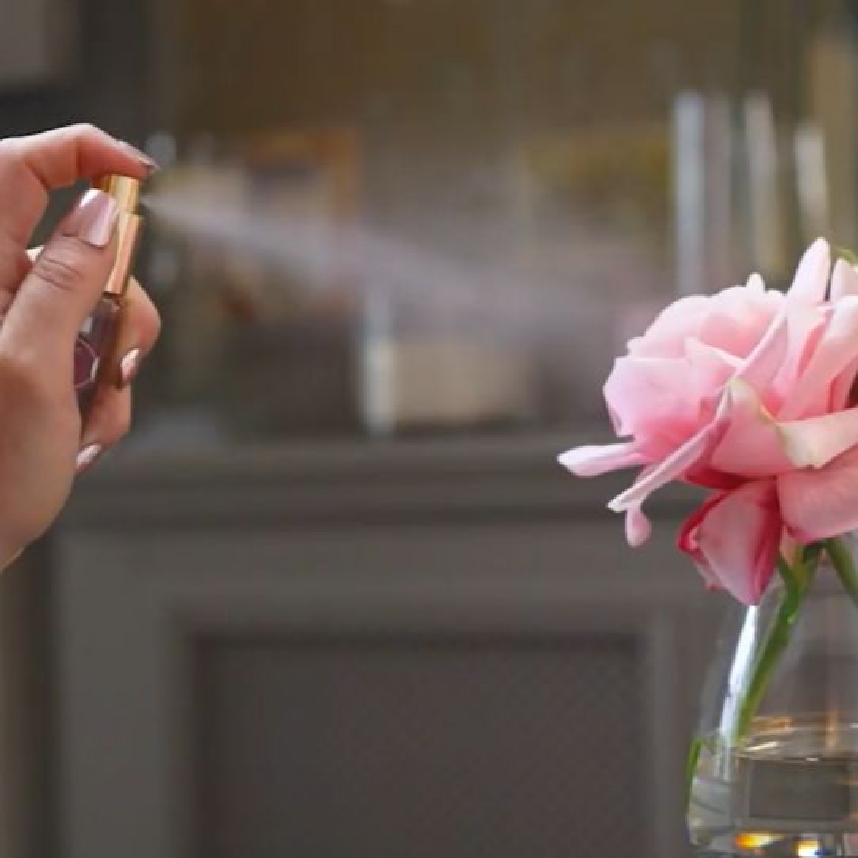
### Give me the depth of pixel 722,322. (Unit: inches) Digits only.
33.3

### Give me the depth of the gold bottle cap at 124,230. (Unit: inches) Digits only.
34.2

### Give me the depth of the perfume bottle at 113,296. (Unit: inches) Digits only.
34.9

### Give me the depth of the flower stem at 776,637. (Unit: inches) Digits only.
33.0

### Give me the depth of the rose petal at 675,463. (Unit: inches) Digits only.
31.8

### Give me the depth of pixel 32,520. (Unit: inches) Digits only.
34.2

